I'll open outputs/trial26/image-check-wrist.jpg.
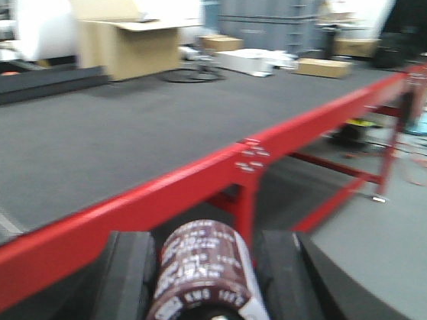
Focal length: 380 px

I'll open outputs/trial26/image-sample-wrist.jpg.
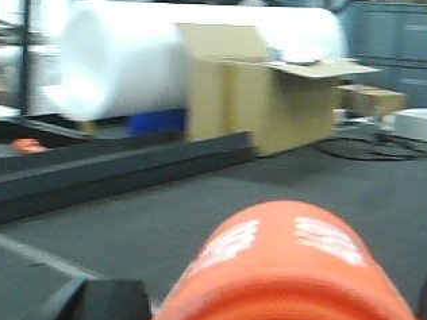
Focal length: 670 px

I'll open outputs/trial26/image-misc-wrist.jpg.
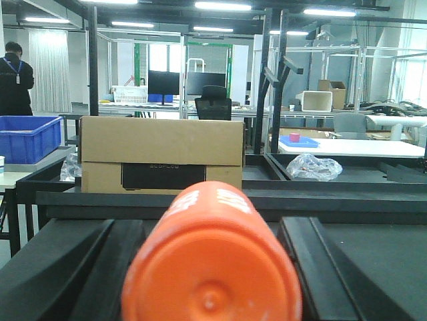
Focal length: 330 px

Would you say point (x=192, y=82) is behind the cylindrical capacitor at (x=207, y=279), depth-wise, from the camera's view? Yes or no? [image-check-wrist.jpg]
yes

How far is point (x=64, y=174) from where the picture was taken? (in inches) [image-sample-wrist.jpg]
From the lens, point (x=64, y=174) is about 53.6 inches away.

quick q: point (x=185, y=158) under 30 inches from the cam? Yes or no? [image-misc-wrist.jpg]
no

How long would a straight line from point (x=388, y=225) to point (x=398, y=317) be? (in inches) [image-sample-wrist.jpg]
The estimated distance from point (x=398, y=317) to point (x=388, y=225) is 48.7 inches.

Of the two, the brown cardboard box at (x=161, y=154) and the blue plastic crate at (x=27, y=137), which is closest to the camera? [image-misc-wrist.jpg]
Of the brown cardboard box at (x=161, y=154) and the blue plastic crate at (x=27, y=137), nearest the camera position is the brown cardboard box.

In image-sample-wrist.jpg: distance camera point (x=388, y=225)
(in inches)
The image puts point (x=388, y=225) at a depth of 50.4 inches.

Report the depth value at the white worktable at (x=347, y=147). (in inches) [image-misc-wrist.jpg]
Relative to the camera, the white worktable at (x=347, y=147) sits at a depth of 84.3 inches.

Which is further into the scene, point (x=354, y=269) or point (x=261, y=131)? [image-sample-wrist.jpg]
Of point (x=354, y=269) and point (x=261, y=131), the more remote from the camera is point (x=261, y=131).

